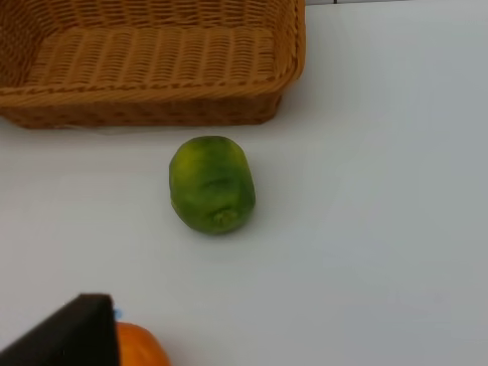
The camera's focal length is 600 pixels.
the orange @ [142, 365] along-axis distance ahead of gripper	17 cm.
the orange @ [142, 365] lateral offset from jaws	Left: 10 cm.
